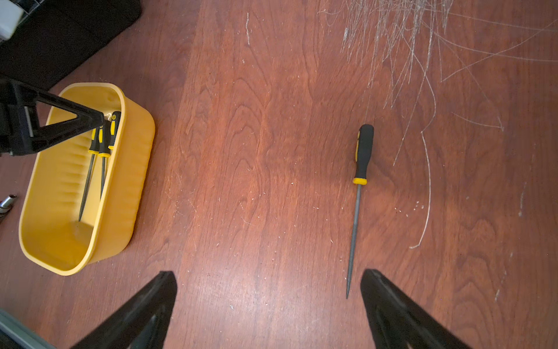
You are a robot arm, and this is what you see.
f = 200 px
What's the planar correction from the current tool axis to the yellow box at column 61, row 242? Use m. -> 0.330 m left and 0.143 m down.
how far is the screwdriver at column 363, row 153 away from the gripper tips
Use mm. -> 165 mm.
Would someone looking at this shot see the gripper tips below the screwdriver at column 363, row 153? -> Yes.
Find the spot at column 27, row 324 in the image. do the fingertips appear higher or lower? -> Higher.
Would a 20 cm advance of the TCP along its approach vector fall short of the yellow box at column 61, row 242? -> No.
